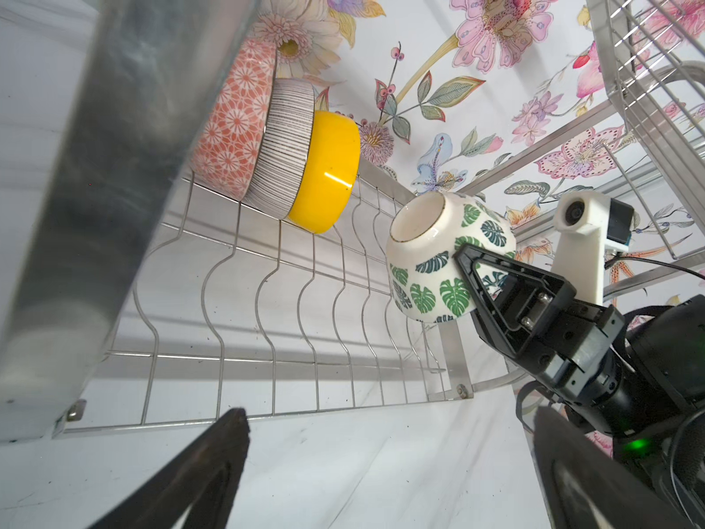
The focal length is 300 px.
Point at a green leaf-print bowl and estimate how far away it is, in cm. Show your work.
Position in the image: (430, 257)
Edge pixels: (398, 308), (481, 203)
Apparent size = √((481 − 398)² + (308 − 203)²) = 134 px
Actual size ≈ 10.3 cm
Depth = focal length × actual size / apparent size = 300 × 10.3 / 134 = 23.1 cm
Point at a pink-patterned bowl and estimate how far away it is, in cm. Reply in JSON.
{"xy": [235, 123], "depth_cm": 19.0}
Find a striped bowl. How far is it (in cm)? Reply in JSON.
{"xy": [284, 147], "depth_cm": 21.5}
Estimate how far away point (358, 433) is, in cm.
30.2
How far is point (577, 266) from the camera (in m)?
0.223
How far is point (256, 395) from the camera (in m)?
0.244
